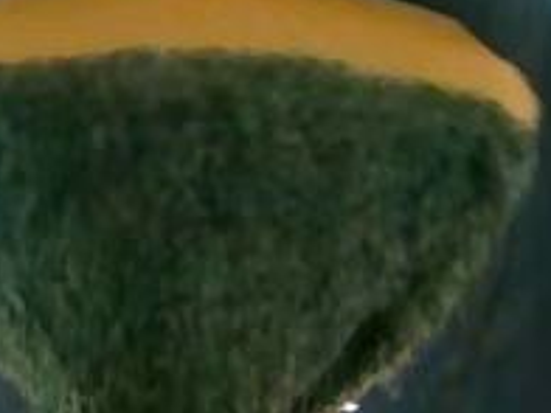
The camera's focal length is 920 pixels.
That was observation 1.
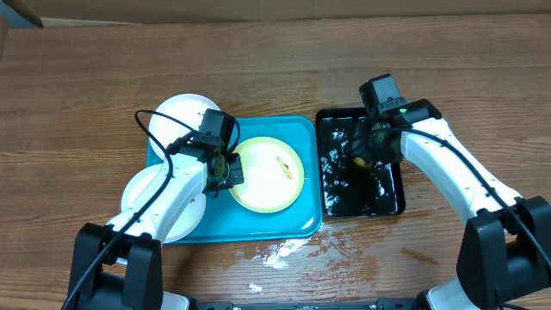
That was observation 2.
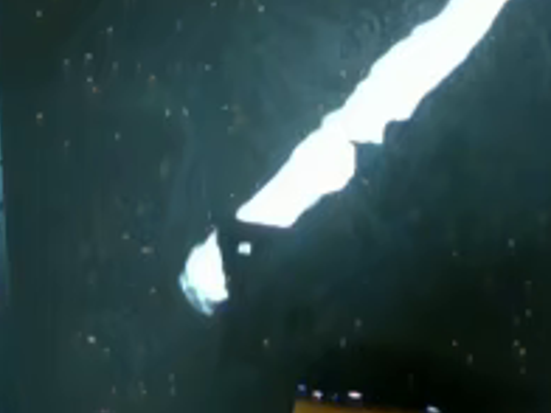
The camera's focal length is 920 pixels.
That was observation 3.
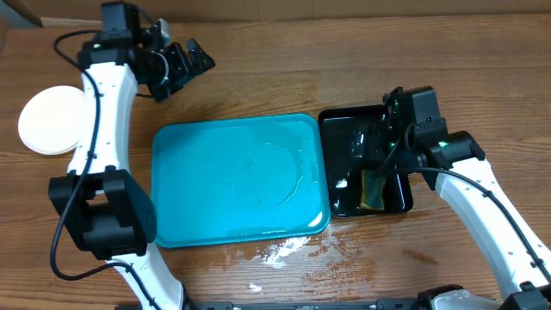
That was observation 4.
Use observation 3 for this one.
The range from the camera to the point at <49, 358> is 24 centimetres.
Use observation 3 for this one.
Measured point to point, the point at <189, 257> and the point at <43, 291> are 4 centimetres apart.
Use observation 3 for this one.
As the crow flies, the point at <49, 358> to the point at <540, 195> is 13 centimetres.
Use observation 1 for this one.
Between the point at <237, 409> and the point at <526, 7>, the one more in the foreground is the point at <237, 409>.
